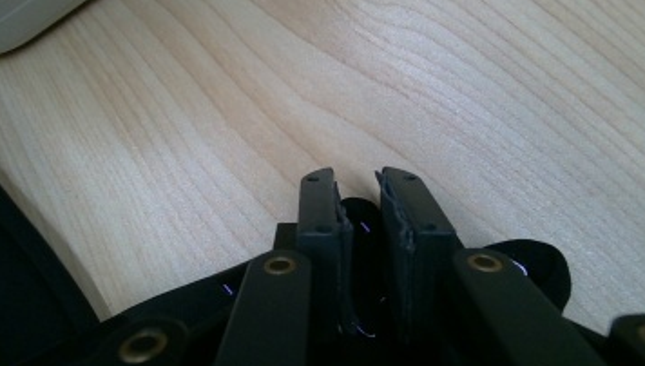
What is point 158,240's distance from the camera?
4.80 inches

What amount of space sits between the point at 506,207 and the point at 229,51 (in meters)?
0.100

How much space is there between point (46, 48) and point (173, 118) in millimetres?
62

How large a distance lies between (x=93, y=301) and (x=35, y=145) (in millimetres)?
59

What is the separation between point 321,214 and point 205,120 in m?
0.068

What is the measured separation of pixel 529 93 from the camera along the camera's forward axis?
0.378ft

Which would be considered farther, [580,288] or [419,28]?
[419,28]

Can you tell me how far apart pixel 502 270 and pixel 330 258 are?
30mm

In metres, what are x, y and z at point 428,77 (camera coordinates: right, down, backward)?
(0.033, -0.033, -0.121)

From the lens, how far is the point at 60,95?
0.455ft

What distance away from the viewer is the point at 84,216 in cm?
12.7

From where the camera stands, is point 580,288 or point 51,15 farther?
point 51,15

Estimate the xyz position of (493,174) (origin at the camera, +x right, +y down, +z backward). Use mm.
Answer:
(49, -2, -112)

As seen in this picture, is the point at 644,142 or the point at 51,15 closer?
the point at 644,142

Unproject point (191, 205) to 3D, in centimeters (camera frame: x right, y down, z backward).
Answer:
(-4.1, 0.7, -12.3)

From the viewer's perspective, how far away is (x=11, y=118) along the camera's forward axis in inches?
5.50

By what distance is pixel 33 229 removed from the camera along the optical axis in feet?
0.397

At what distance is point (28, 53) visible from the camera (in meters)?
0.145

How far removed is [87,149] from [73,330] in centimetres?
5.8

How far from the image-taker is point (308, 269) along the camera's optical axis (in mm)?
68

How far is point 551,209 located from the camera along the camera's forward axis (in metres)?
0.108
